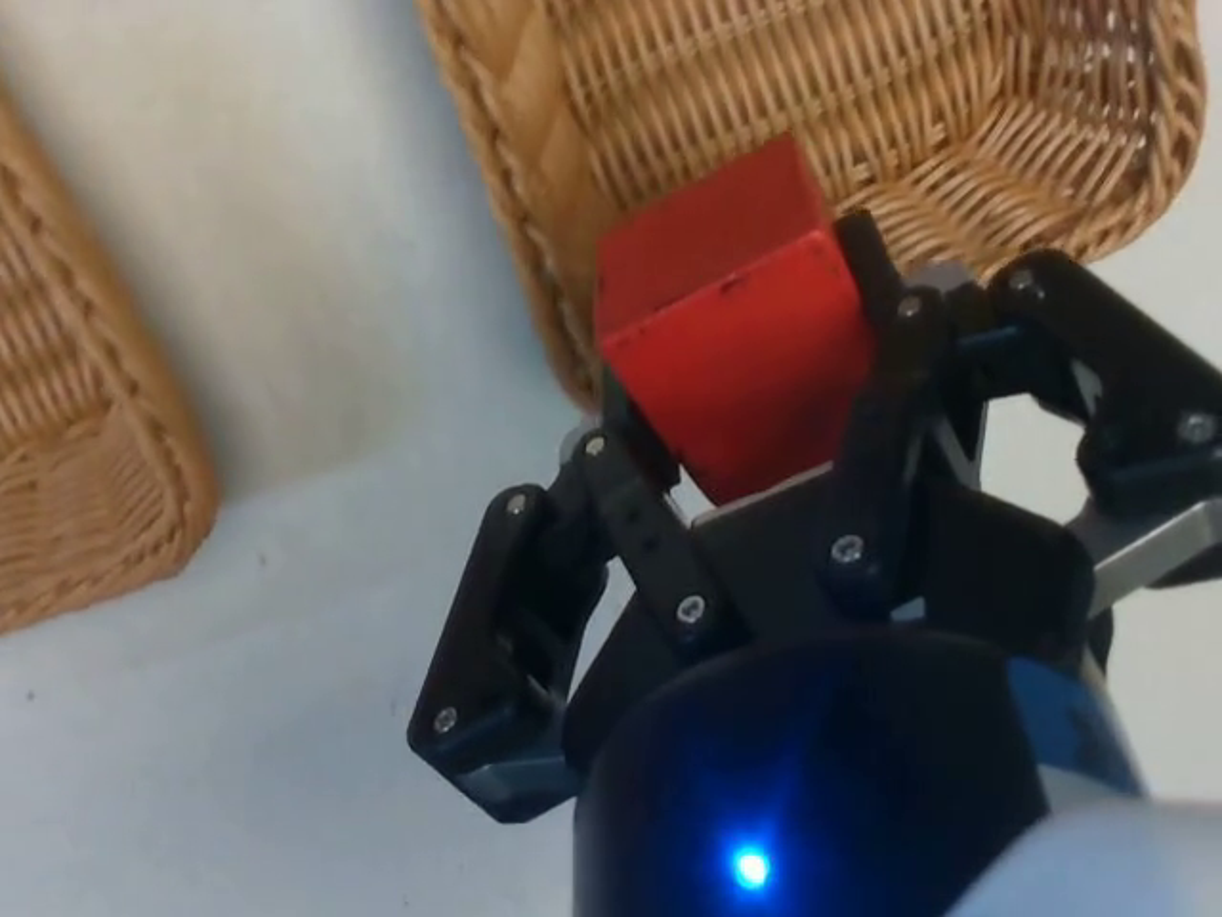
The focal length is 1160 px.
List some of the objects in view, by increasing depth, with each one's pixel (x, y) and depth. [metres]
1. brown wicker basket: [980, 132], 0.365 m
2. brown wicker basket: [107, 488], 0.375 m

